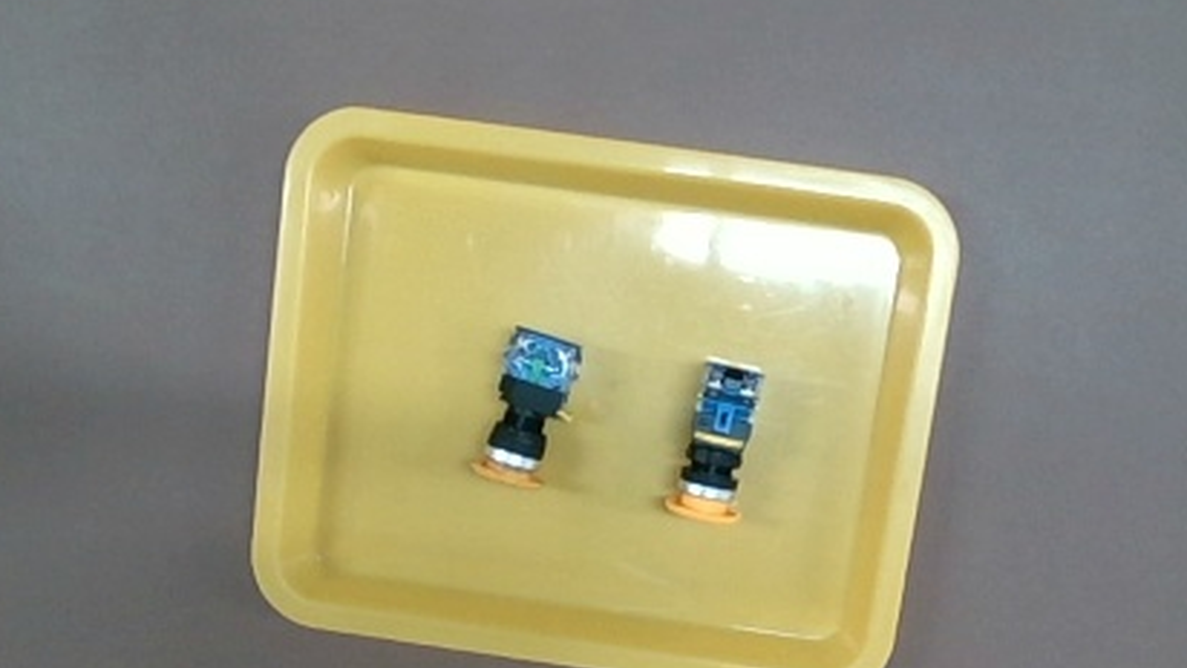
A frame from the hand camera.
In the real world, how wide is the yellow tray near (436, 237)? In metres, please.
0.331 metres
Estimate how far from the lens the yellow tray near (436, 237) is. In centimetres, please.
57.6 centimetres
